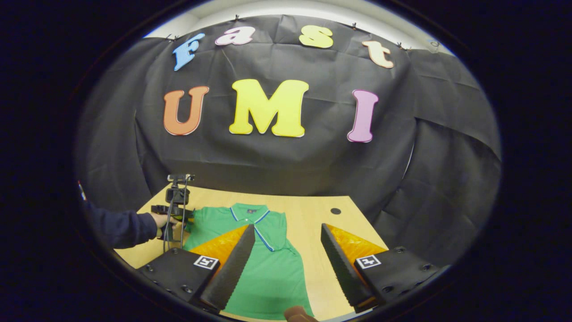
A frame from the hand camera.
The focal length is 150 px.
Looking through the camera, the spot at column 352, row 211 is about 25.4 in away.
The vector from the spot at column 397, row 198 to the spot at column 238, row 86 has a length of 47.3 in.
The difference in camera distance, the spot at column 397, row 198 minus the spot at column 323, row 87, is 5.2 in.
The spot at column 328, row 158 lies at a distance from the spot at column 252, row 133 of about 15.5 in.
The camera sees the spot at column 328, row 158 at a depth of 27.3 in.
